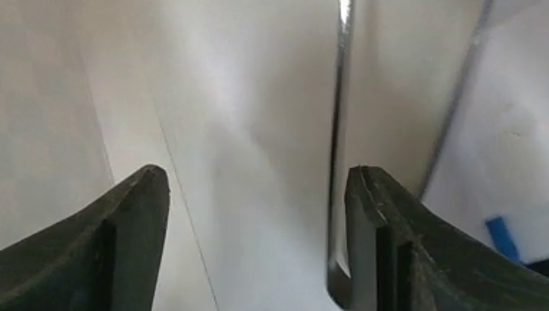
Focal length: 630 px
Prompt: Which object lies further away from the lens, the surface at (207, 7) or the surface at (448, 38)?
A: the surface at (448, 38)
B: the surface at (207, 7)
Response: B

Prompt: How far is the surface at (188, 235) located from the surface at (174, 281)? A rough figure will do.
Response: 2 centimeters

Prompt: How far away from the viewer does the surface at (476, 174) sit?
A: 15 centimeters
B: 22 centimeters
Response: A

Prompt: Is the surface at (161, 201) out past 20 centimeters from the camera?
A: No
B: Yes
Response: A

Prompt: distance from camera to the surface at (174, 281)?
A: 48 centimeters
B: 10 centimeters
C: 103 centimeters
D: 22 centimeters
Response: D

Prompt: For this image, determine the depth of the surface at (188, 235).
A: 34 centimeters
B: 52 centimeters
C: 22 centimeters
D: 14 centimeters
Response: C

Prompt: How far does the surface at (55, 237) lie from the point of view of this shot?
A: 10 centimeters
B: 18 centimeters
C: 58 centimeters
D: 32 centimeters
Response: A

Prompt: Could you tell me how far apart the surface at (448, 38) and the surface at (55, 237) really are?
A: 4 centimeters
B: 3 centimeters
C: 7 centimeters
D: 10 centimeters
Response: D

